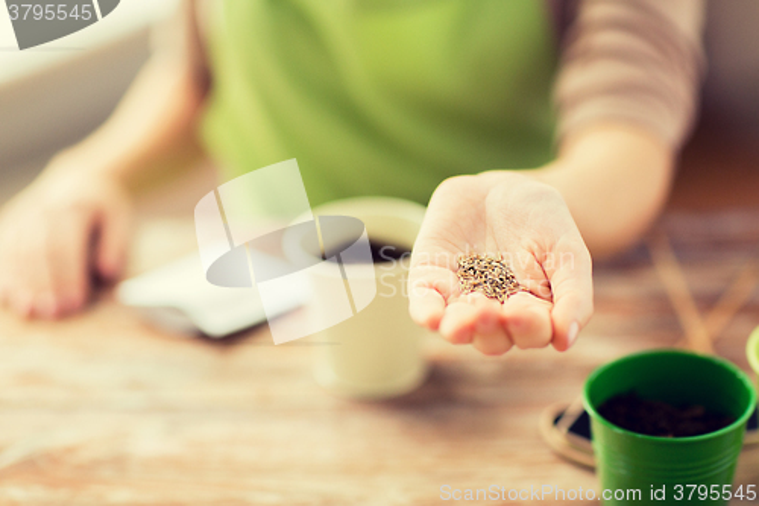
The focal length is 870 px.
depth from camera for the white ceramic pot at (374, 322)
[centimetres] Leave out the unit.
52.1

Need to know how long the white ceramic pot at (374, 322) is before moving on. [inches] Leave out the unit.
4.7

